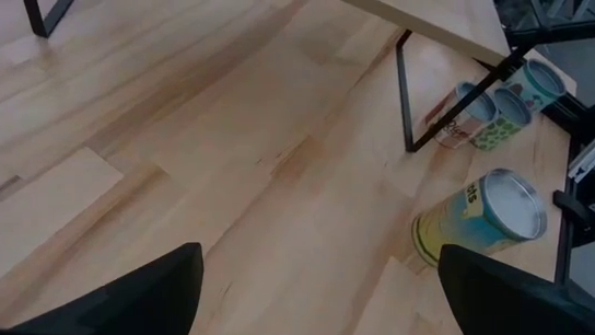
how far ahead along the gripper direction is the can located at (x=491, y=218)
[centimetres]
Roughly 17.2 cm.

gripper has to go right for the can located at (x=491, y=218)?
yes

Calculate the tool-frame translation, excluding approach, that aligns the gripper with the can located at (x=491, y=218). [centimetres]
Right 15.1 cm, down 5.8 cm.

